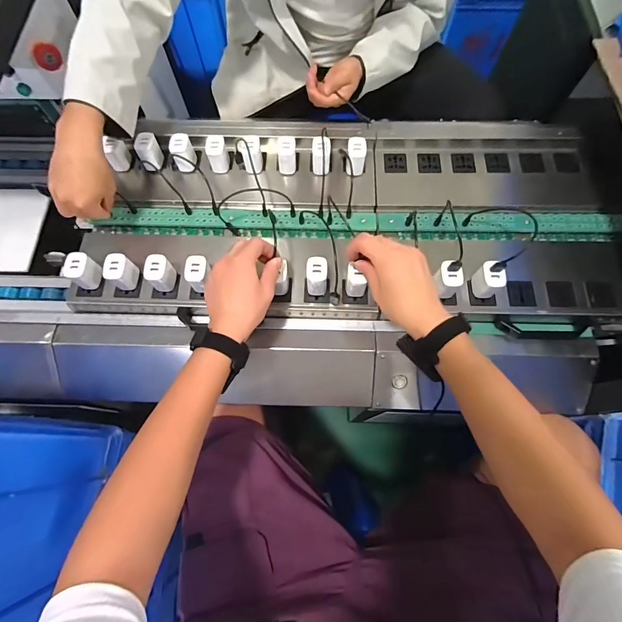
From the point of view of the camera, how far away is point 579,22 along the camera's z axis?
0.617 metres

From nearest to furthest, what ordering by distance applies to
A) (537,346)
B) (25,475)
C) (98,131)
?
(25,475), (98,131), (537,346)

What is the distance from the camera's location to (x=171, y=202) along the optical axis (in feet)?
2.063

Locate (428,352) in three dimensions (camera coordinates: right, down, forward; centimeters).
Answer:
(13.7, 4.8, 41.6)

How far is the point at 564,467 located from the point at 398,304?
230 mm

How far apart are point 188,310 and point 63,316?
21.6cm

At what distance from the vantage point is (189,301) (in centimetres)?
56.4

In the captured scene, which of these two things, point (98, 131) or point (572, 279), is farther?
point (572, 279)

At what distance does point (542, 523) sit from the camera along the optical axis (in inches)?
13.92

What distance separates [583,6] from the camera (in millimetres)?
585

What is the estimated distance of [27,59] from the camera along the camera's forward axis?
594 mm

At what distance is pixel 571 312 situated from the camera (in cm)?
54.0

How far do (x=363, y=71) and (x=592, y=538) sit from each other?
769mm

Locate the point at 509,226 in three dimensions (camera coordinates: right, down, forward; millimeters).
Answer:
(329, -141, 592)

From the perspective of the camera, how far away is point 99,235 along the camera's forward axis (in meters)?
0.609

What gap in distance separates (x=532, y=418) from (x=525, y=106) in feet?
2.350

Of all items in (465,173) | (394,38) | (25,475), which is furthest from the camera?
(394,38)

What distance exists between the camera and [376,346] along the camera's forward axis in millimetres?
554

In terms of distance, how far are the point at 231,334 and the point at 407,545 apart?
35.9 cm

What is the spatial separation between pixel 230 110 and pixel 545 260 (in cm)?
70.8

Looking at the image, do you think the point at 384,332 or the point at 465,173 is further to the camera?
the point at 465,173

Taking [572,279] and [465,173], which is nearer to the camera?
[572,279]

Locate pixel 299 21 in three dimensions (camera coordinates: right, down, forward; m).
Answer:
(-0.024, -0.585, 0.721)
